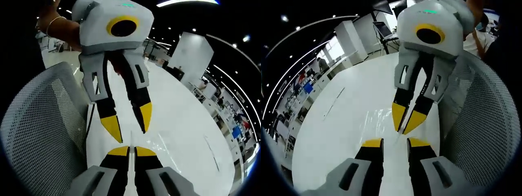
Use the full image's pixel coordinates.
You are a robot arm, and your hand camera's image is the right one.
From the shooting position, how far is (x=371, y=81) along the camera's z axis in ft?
1.620

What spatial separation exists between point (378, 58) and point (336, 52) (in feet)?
17.397

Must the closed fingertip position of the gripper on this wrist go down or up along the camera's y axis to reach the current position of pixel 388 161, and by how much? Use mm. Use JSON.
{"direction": "down", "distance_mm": 113}

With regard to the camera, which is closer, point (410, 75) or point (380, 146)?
point (380, 146)

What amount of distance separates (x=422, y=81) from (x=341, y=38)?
479.3 cm

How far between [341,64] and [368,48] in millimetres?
2628

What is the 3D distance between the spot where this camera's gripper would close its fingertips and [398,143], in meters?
0.113

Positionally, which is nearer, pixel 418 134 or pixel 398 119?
pixel 398 119

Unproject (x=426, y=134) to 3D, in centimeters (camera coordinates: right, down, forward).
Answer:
(8.6, 9.6, 20.3)

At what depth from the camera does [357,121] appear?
311mm

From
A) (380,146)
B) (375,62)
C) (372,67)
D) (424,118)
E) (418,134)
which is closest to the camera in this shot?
(380,146)

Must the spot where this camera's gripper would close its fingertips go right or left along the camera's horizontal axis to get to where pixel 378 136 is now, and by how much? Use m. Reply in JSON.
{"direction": "left", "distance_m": 0.046}

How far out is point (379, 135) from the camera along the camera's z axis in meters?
0.244

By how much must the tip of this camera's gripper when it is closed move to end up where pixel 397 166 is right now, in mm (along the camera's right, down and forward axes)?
(11, 118, 43)

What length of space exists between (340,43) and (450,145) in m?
5.135

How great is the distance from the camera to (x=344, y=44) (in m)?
3.212

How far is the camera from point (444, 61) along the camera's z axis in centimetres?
9.4

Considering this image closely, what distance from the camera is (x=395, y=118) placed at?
134 millimetres

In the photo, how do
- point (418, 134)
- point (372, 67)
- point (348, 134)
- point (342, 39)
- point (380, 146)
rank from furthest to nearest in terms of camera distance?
point (342, 39)
point (372, 67)
point (348, 134)
point (418, 134)
point (380, 146)

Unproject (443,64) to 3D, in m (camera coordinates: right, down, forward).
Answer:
(0.065, -0.046, 0.096)

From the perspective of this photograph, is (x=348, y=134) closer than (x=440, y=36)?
No

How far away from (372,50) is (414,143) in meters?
5.327

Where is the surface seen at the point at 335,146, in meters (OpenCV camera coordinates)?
(-0.238, 0.192, 0.251)

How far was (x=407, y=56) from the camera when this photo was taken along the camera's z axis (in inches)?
4.38

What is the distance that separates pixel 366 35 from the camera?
12.259 ft

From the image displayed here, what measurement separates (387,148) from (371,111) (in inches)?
6.36

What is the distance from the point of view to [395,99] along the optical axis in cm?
13.0
